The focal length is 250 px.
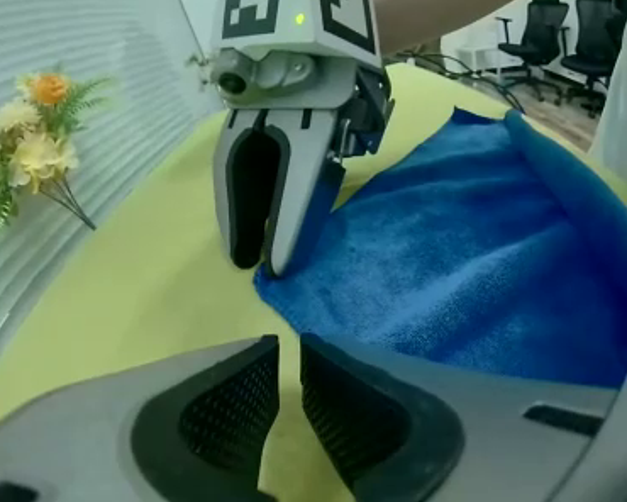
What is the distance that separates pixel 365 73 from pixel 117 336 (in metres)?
0.239

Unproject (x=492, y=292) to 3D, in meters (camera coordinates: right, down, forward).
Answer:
(0.089, 0.023, 0.117)

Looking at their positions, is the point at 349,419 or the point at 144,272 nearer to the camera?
the point at 349,419

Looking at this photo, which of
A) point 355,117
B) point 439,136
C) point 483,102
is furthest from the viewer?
point 483,102

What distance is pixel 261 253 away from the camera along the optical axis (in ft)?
0.606

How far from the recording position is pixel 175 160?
412mm

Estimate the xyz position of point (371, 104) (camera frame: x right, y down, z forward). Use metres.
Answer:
(0.035, -0.082, 0.130)

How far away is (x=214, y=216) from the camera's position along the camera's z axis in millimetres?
241

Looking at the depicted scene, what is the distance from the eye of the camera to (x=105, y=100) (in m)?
0.324

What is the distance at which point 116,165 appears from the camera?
363mm

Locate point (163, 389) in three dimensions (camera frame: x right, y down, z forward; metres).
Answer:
(-0.042, 0.042, 0.065)

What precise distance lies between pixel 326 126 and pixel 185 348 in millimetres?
153

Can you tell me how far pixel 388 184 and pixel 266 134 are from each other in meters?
0.108

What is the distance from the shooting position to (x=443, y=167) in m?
0.201

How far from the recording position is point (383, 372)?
8.1 centimetres

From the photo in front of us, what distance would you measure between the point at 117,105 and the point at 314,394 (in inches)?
21.95

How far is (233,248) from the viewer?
0.165 m

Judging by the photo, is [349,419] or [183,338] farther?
[183,338]

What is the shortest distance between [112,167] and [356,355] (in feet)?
1.601

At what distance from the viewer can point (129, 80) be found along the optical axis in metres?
0.375

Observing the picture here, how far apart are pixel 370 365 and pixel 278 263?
3.32 inches

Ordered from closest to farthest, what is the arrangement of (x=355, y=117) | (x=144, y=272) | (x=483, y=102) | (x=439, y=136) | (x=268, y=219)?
(x=355, y=117) → (x=268, y=219) → (x=144, y=272) → (x=439, y=136) → (x=483, y=102)

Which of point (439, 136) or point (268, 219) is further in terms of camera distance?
point (439, 136)
